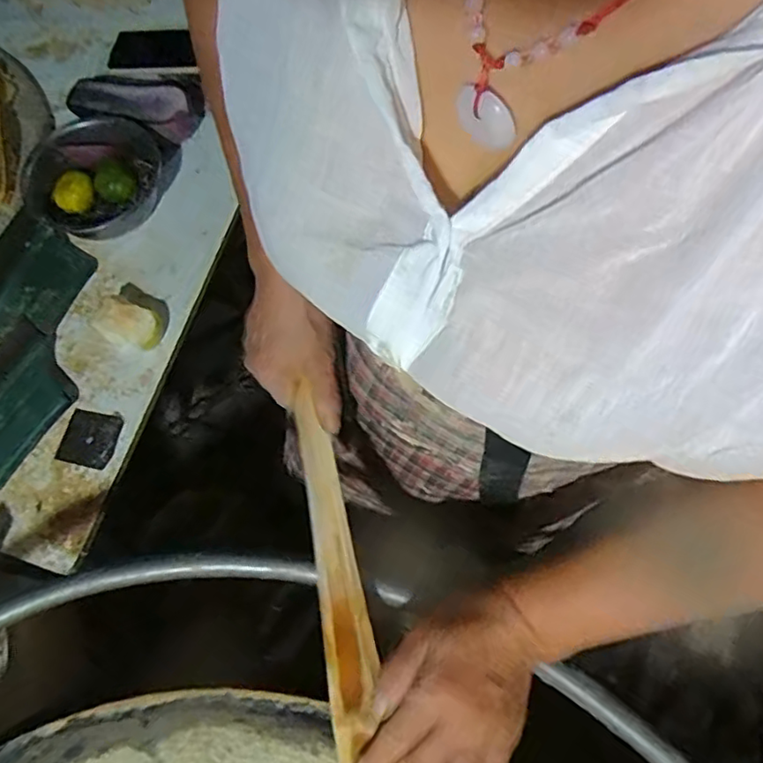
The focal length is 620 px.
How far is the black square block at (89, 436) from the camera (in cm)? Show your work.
Opposite edges: (98, 412), (79, 466)
Real size ≈ 6.2 cm
Apparent size = √((98 − 79)² + (466 − 412)²) = 57 px
Depth = focal length × real size / apparent size = 620 × 6.2 / 57 = 67.4 cm
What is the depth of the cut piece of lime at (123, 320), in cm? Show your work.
Opposite edges: (96, 314), (160, 338)
Real size ≈ 7.9 cm
Apparent size = √((160 − 96)² + (338 − 314)²) = 68 px
Depth = focal length × real size / apparent size = 620 × 7.9 / 68 = 72.0 cm
